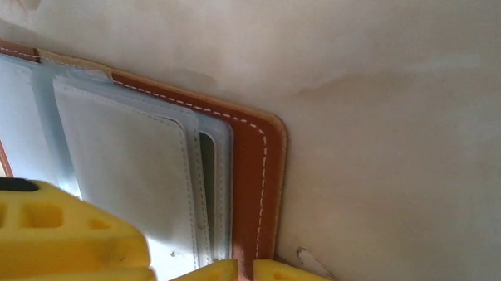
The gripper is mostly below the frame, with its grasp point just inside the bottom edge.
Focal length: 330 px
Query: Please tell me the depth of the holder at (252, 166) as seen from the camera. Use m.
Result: About 0.080 m.
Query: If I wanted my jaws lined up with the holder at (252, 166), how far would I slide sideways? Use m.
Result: Right by 0.001 m.
